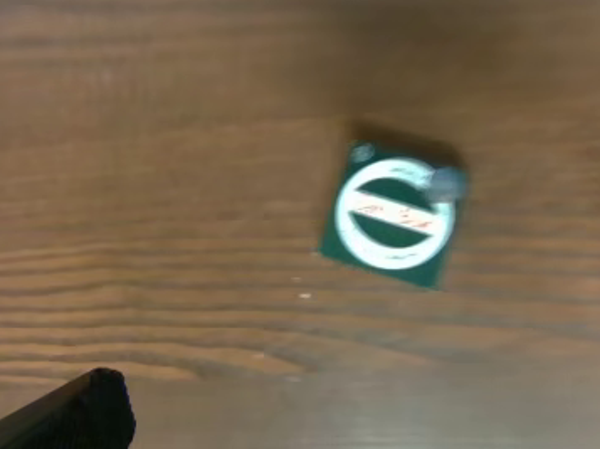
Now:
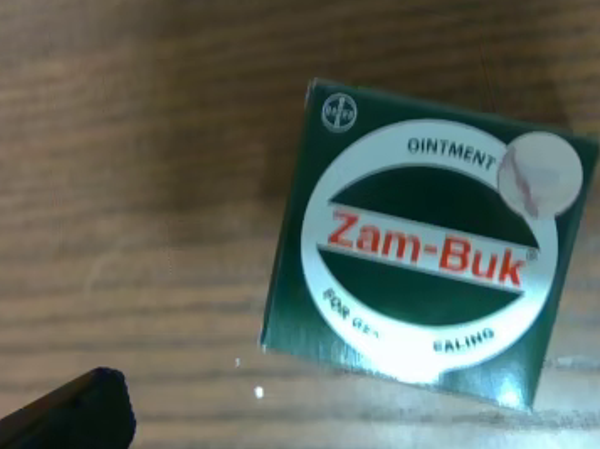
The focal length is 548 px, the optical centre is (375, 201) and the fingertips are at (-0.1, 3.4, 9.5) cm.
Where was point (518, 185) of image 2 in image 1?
[434, 188]
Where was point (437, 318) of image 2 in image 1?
[396, 244]
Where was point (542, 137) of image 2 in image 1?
[447, 169]
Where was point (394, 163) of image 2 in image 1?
[382, 176]
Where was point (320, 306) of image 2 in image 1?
[344, 236]
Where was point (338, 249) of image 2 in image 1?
[356, 211]
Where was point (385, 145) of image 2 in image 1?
[380, 168]
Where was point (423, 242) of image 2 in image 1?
[392, 210]
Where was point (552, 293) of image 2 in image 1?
[446, 236]
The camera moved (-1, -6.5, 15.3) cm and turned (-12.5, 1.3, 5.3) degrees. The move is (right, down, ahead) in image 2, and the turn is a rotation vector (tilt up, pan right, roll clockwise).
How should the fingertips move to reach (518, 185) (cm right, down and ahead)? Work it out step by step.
Same point in image 1: (434, 188)
Lens distortion: small
Corrected for the turn = (434, 188) rotated by (12.5, -1.3, -5.3) degrees = (416, 61)
Parallax in y = 61 - 185 = -124 px
Pixels from centre = 61 - 201 = -140 px
Depth = (focal length * move down - pixels from centre * move ahead) / parallax = (548 * (-6.5) - (-140) * 15.3) / (-124) = (-3562 - (-2142)) / (-124) = -1420 / (-124) = 11.5 cm
Right of the camera = (x - centre x) * depth / focal length = (518 - 375) * 11.5 / 548 = 3.0 cm
Down from the camera = (y - centre y) * depth / focal length = (185 - 201) * 11.5 / 548 = -0.3 cm
From the fingertips = (right, down, depth) - fingertips = (3.0, -0.3, 11.5) - (-0.1, 3.4, 9.5) = (3.1, -3.7, 2.0) cm
If I closed now, would that point be between the fingertips? no
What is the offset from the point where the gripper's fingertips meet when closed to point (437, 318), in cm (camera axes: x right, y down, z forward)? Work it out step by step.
Same point in image 1: (396, 244)
Lens distortion: small
Corrected for the turn = (396, 244) rotated by (12.5, -1.3, -5.3) degrees = (382, 122)
Parallax in y = 122 - 318 = -196 px
Pixels from centre = 122 - 201 = -79 px
Depth = (focal length * move down - pixels from centre * move ahead) / parallax = (548 * (-6.5) - (-79) * 15.3) / (-196) = (-3562 - (-1208.7)) / (-196) = -2353.3 / (-196) = 12.0 cm
Right of the camera = (x - centre x) * depth / focal length = (437 - 375) * 12.0 / 548 = 1.4 cm
Down from the camera = (y - centre y) * depth / focal length = (318 - 201) * 12.0 / 548 = 2.6 cm
From the fingertips = (right, down, depth) - fingertips = (1.4, 2.6, 12.0) - (-0.1, 3.4, 9.5) = (1.5, -0.8, 2.5) cm
If I closed now, would that point be between the fingertips? no
